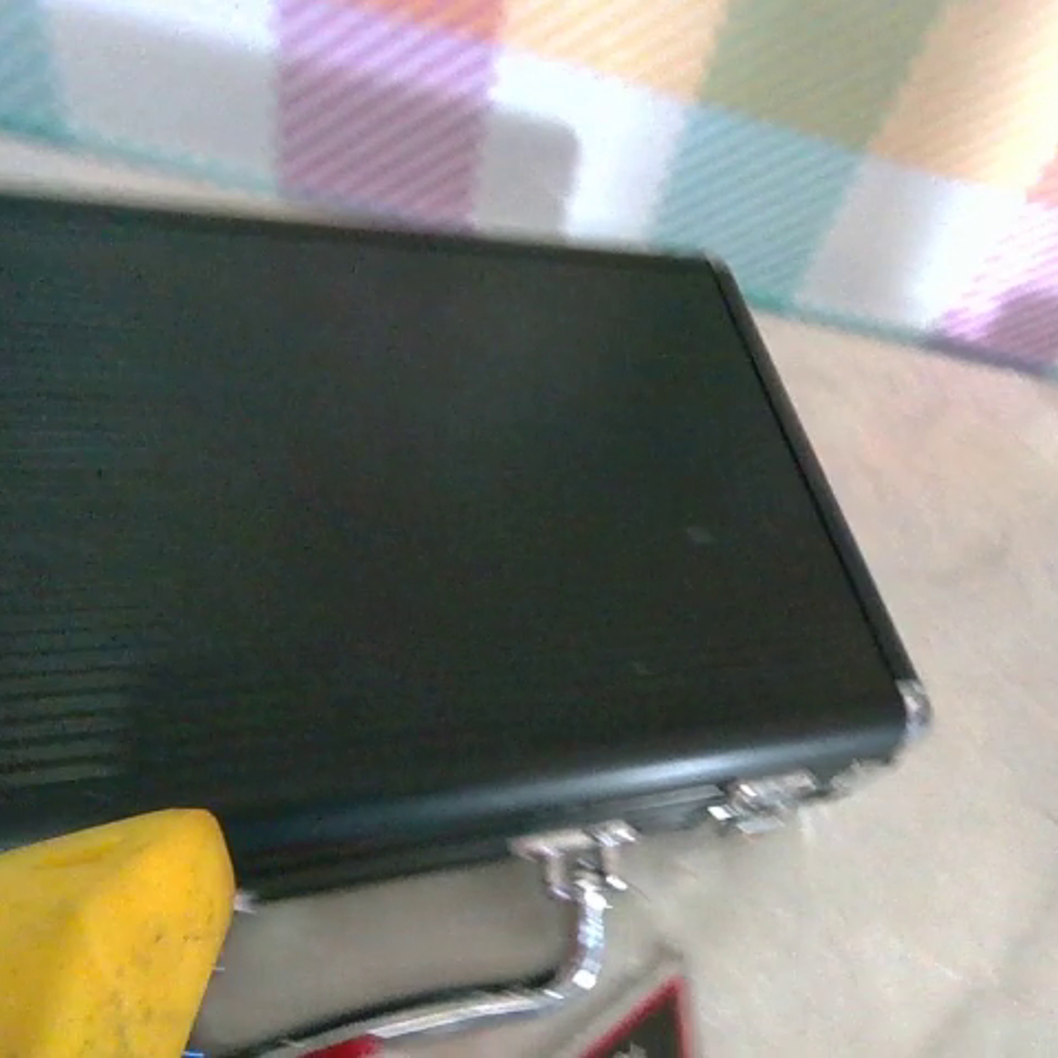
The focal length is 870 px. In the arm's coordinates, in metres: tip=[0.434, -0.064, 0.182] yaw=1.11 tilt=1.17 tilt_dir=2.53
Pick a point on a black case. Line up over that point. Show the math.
Black case: at (397, 549)
Spot straight below the gripper: (486, 1028)
Error right in the image ≈ -0.035 m
Error up in the image ≈ 0.105 m
Image right, in the arm's axes = (cos(yaw), sin(yaw)) = (cos(1.11), sin(1.11)) = (0.445, 0.896)
Image up, in the arm's axes = (-sin(yaw), cos(yaw)) = (-0.896, 0.445)
Move = error right * image right + error up * image up = -0.035 * (0.445, 0.896) + 0.105 * (-0.896, 0.445) = (-0.110, 0.015) m
Target = tip + move = (0.434, -0.064) + (-0.110, 0.015) = (0.324, -0.049) m
Length of the move = sqrt((-0.110)^2 + 0.015^2) = 0.111 m
Lined up already (within 0.02 m)? 0.111 >= 0.02, so no
